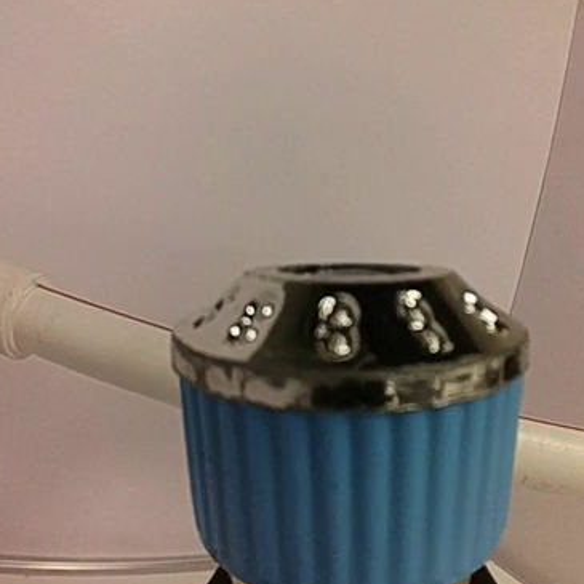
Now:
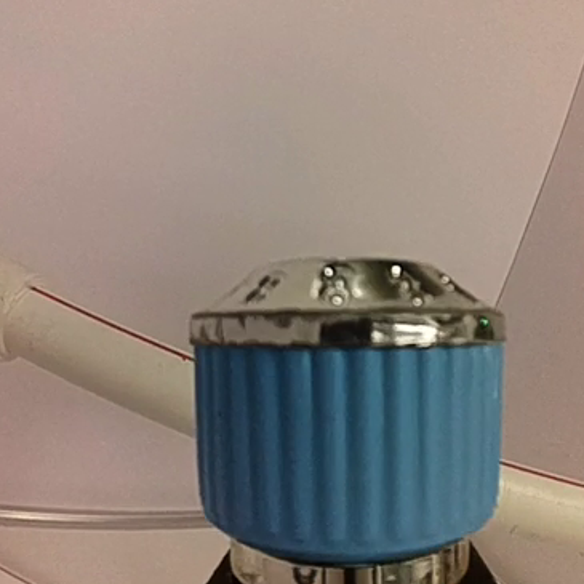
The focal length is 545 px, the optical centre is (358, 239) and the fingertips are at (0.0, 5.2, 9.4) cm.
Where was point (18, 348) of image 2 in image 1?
[28, 341]
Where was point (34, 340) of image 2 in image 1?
[44, 332]
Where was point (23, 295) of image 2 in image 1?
[30, 291]
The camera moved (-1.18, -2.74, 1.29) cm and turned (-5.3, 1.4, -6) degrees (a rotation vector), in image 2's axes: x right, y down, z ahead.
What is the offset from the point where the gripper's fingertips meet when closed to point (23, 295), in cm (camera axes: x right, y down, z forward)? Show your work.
In image 1: (30, 291)
Lens distortion: large, but it has little effect on this depth
With the camera's turn undone = (30, 291) rotated by (5.3, -1.4, 6) degrees = (11, 205)
Disparity in y = 205 - 295 = -90 px
Pixels from centre = 205 - 239 = -34 px
Depth = (focal length * move down - pixels from centre * move ahead) / disparity = (545 * (-2.74) - (-34) * 1.29) / (-90) = (-1493.3 - (-43.86)) / (-90) = -1449.44 / (-90) = 16.1 cm
Right of the camera ~ -11.4 cm
Down from the camera ~ 1.9 cm
From the fingertips = (right, down, depth) - fingertips = (-11.4, 1.9, 16.1) - (0.0, 5.2, 9.4) = (-11.4, -3.3, 6.7) cm
Between the fingers? no
